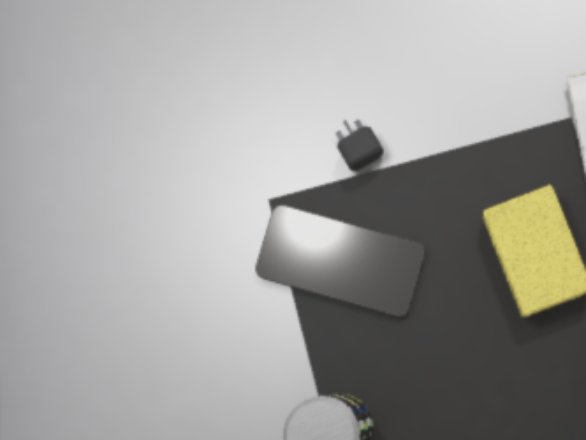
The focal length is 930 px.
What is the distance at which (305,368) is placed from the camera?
3.040 ft

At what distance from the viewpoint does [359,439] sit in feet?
2.595

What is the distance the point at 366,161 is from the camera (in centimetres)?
93.0

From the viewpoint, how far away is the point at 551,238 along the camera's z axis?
0.865m

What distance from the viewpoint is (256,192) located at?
96.5 cm

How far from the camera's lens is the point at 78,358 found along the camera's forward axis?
3.184 feet

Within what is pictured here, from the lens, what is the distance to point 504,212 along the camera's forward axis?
87.8 centimetres

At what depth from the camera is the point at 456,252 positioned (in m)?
0.916
